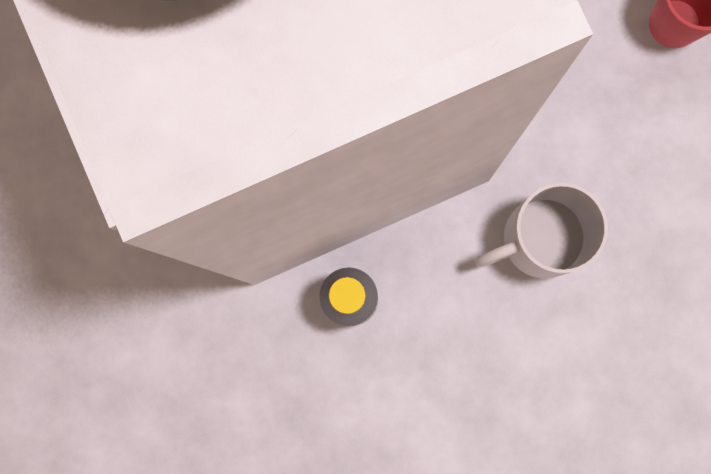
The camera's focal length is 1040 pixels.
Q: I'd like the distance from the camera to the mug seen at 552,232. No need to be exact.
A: Looking through the camera, the mug seen at 552,232 is about 98 centimeters away.
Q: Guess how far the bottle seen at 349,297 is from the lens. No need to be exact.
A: From the viewpoint of this photo, the bottle seen at 349,297 is 87 centimeters away.
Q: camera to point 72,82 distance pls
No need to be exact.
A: The estimated depth of point 72,82 from the camera is 50 centimeters.
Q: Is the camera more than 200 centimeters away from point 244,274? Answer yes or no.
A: no
